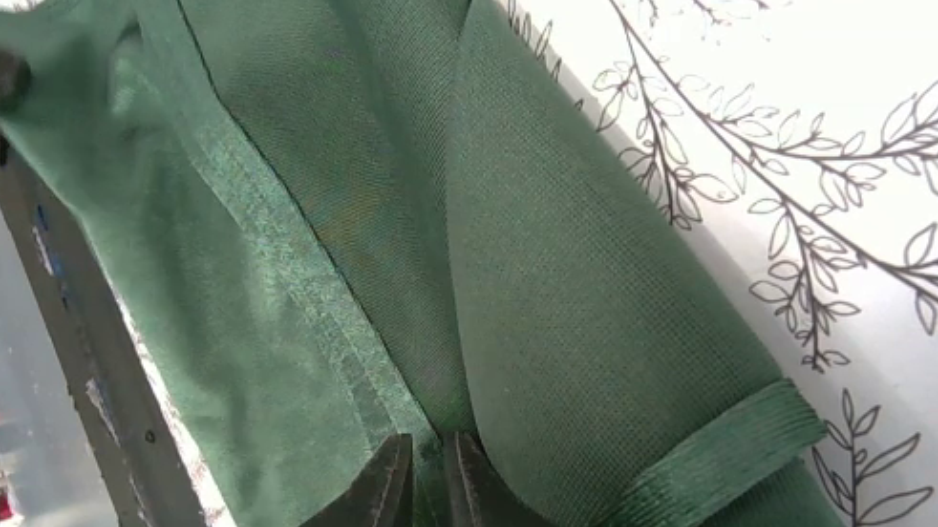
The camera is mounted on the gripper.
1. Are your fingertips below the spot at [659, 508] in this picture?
no
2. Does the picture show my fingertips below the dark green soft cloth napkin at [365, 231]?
yes
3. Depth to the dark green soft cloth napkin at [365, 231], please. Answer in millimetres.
~150mm
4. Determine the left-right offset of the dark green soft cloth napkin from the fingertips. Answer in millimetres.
13mm left
